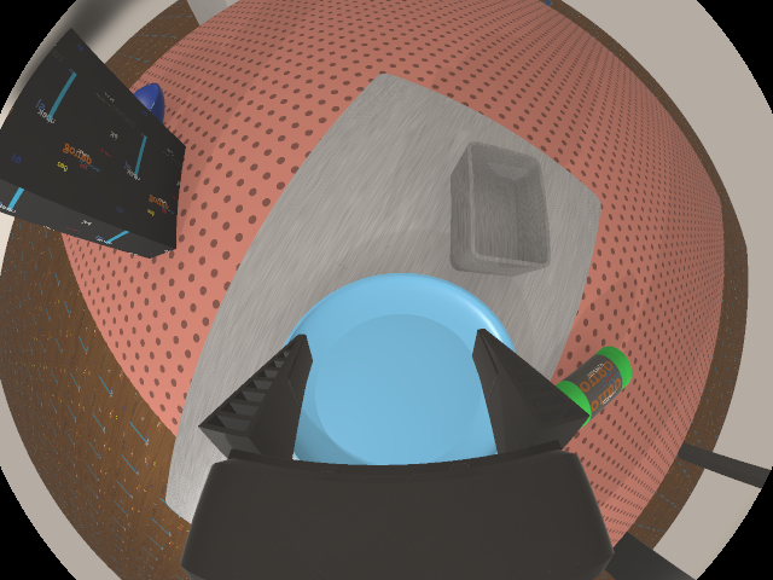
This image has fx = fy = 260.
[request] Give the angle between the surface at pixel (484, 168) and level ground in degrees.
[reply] 90°.
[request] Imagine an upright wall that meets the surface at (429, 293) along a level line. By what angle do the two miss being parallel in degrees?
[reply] 64°.
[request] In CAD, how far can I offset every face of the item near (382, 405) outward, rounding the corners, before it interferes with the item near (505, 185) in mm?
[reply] 14mm.
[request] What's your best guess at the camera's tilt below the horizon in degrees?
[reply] 84°.
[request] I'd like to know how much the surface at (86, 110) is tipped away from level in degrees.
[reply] 90°.
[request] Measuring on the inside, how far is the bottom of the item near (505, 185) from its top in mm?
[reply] 39mm.
